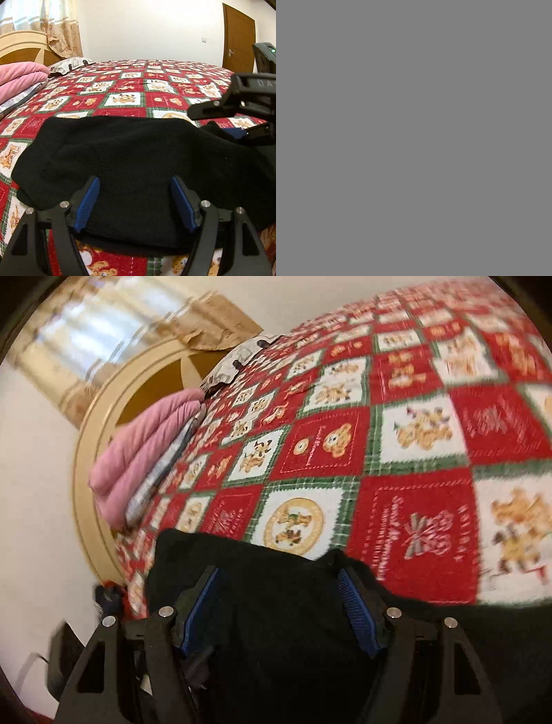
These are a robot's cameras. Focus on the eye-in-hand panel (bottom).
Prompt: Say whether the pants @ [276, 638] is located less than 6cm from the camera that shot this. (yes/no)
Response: no

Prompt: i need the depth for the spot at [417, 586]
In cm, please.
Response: about 8.9cm

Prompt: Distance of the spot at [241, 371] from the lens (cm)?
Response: about 83.2cm

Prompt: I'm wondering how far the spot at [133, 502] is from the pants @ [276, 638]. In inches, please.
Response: about 24.5in

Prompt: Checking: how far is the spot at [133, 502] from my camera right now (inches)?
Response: about 21.0in

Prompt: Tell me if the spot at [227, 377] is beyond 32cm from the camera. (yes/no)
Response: yes

